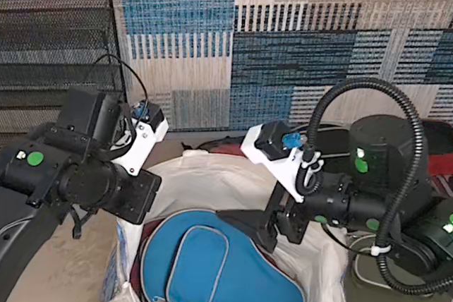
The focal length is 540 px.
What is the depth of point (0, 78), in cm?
112.9
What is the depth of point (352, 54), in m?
1.122
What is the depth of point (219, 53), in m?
1.108
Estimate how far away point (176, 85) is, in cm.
116.5
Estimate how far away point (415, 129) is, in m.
0.467
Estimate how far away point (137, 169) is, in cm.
65.9
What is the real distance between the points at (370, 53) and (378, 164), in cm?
69.2
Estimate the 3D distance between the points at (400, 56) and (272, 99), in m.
0.281
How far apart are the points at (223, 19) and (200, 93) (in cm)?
18.8
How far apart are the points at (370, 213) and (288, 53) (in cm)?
64.2
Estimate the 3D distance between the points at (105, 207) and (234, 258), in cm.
32.3
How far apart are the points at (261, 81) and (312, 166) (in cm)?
64.6
